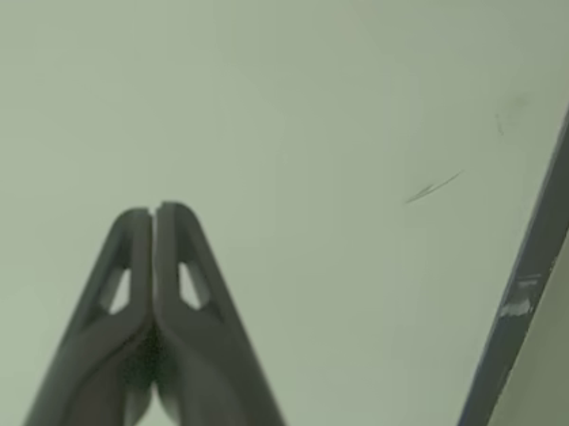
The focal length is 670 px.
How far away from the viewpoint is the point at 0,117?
50.1 centimetres

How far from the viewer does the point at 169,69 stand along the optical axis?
533 millimetres

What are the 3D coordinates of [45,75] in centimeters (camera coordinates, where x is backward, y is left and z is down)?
(-49.8, 18.4, -10.9)

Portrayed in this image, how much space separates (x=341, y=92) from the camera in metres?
0.60

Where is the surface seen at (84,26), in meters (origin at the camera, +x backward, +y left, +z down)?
(-0.491, 0.149, -0.143)

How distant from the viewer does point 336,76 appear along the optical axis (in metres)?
0.59

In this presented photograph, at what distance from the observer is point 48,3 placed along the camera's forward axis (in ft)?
1.55

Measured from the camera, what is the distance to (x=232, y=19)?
0.53m

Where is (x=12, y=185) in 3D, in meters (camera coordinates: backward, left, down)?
(-0.532, 0.225, -0.024)

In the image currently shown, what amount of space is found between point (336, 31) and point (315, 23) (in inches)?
0.77

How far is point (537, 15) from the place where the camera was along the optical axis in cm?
63.5

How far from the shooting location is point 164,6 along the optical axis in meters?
0.51

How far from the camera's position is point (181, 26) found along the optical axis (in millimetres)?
520
